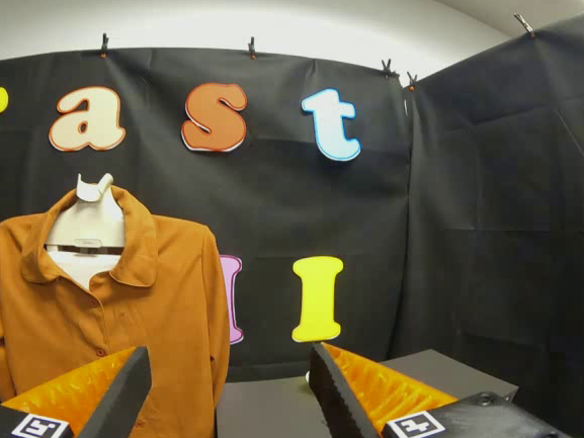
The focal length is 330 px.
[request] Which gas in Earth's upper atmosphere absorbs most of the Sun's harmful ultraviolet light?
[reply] Ozone
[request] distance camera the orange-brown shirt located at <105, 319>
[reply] 42.3 centimeters.
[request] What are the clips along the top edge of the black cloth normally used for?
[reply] Holding things in place
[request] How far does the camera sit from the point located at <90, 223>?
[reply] 45.2 centimeters.
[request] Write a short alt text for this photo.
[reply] A collared shirt on a white form stands in front of a black backdrop with colourful letters, with gripper fingers in the foreground.
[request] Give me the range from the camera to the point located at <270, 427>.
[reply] 43.8 centimeters.
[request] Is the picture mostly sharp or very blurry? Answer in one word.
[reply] Sharp
